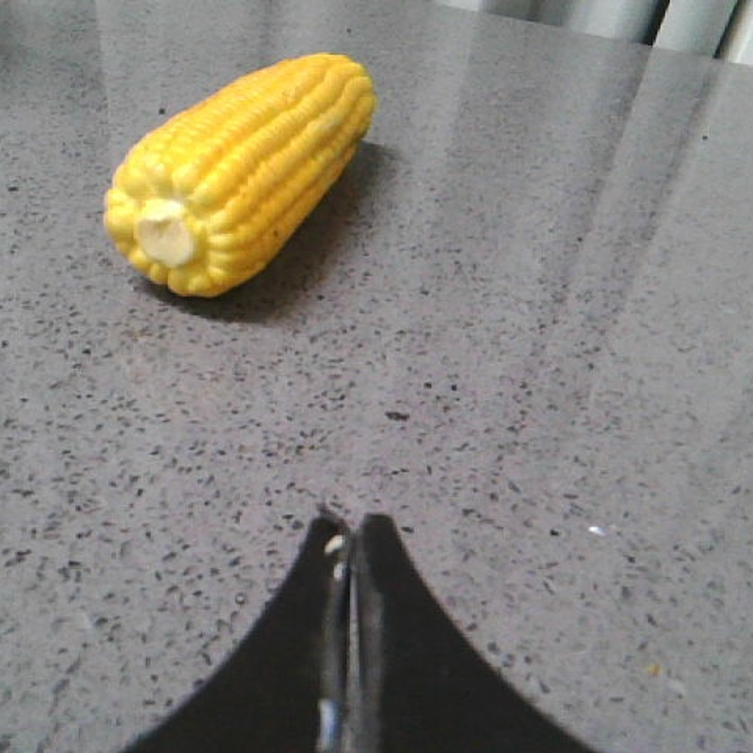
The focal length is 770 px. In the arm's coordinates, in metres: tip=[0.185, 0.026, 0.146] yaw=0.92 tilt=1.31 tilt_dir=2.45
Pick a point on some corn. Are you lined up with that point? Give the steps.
Corn: at (212, 192)
Where the gripper would land if lowered straight down: (332, 706)
Offset right in the image ≈ -0.037 m
Offset up in the image ≈ 0.116 m
Image right, in the arm's axes = (cos(yaw), sin(yaw)) = (cos(0.92), sin(0.92)) = (0.606, 0.796)
Image up, in the arm's axes = (-sin(yaw), cos(yaw)) = (-0.796, 0.606)
Move = offset right × image right + offset up × image up = -0.037 × (0.606, 0.796) + 0.116 × (-0.796, 0.606) = (-0.115, 0.041) m
New position = tip + move = (0.185, 0.026) + (-0.115, 0.041) = (0.070, 0.067) m
Length of the move = √((-0.115)² + 0.041²) = 0.122 m
Lined up (within 0.02 m)? 0.122 ≥ 0.02, so no
